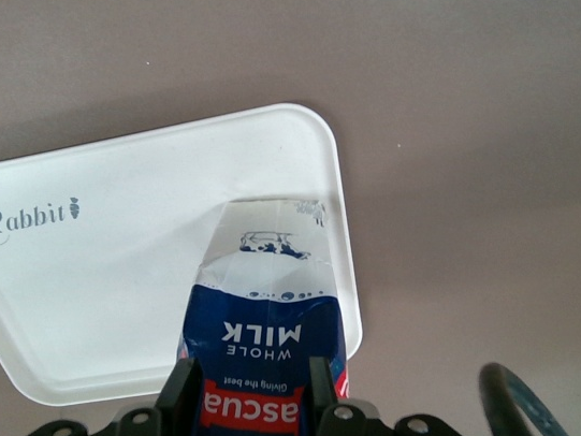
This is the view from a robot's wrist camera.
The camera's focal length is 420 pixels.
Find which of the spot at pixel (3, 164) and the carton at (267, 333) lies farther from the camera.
The spot at pixel (3, 164)

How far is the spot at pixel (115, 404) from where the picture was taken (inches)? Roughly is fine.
15 in

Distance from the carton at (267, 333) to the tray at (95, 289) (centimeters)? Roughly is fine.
21 cm

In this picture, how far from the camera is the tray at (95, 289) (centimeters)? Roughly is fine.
32 cm

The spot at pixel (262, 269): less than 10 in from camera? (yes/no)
Yes

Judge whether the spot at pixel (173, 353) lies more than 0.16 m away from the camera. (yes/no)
Yes

